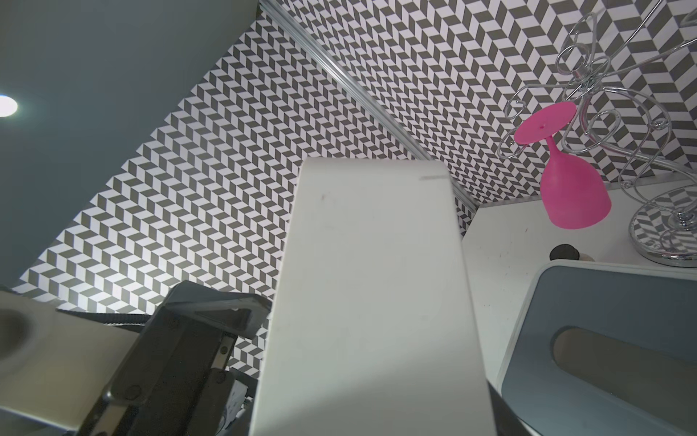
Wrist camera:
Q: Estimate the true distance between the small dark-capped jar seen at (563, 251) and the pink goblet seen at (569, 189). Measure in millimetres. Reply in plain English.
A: I'd say 116 millimetres.
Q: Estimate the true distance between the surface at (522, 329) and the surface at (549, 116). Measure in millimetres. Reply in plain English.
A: I'd say 269 millimetres.
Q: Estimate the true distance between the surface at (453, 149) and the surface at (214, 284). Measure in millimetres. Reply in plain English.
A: I'd say 800 millimetres.
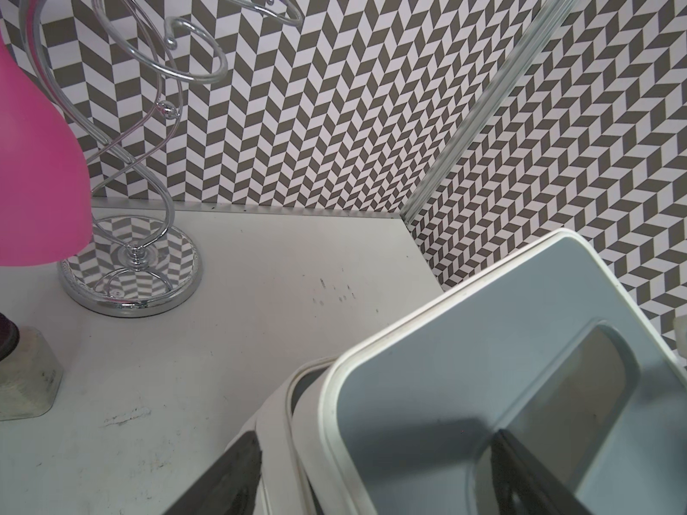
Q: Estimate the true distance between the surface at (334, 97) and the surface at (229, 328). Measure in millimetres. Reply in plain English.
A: I'd say 380 millimetres.
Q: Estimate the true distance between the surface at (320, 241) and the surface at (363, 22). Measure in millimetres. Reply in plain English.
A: I'd say 349 millimetres.
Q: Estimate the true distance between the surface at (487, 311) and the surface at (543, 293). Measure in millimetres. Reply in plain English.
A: I'd say 41 millimetres.
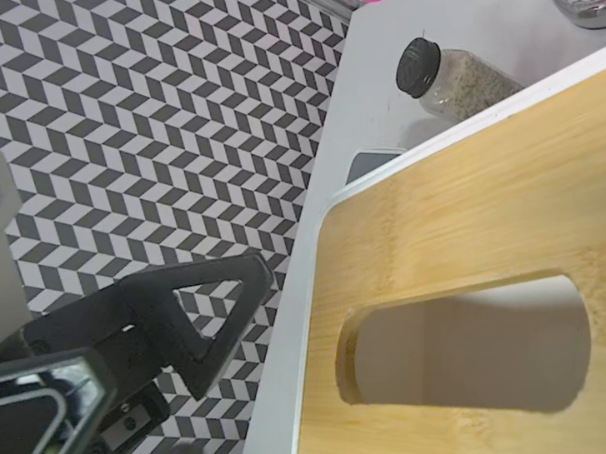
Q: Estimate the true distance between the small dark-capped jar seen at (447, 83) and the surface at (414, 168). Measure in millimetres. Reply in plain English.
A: I'd say 253 millimetres.
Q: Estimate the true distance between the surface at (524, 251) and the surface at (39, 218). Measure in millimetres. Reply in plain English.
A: I'd say 738 millimetres.
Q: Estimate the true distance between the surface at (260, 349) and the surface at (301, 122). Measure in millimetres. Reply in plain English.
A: I'd say 324 millimetres.
